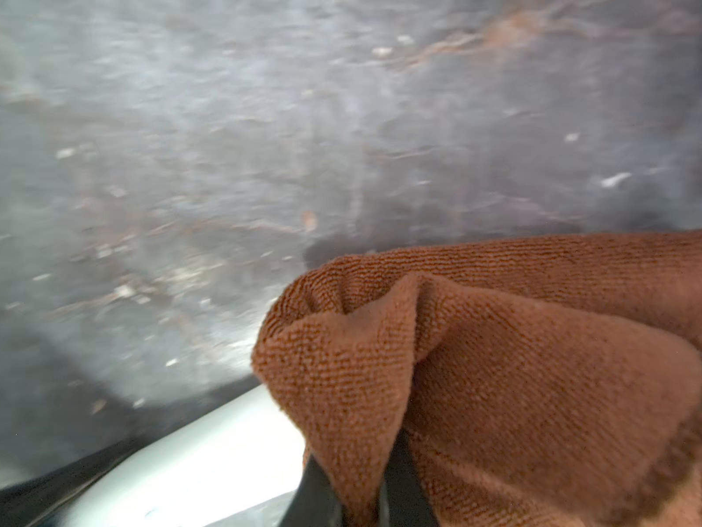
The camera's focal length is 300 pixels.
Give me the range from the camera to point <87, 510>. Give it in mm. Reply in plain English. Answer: The distance from the camera to point <87, 510> comes out to 110 mm.
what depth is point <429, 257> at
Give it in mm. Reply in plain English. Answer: Point <429, 257> is at a depth of 99 mm.
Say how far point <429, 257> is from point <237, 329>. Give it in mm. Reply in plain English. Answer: Going straight from point <429, 257> to point <237, 329> covers 77 mm.
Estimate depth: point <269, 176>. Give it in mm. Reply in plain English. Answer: The camera sees point <269, 176> at a depth of 100 mm.
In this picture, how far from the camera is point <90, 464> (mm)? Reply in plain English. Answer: By my estimate, point <90, 464> is 119 mm from the camera.
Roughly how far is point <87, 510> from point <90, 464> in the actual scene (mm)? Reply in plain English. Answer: Straight-line distance, point <87, 510> to point <90, 464>: 15 mm.
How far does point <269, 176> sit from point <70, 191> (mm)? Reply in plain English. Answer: distance from point <70, 191> to point <269, 176> is roughly 72 mm
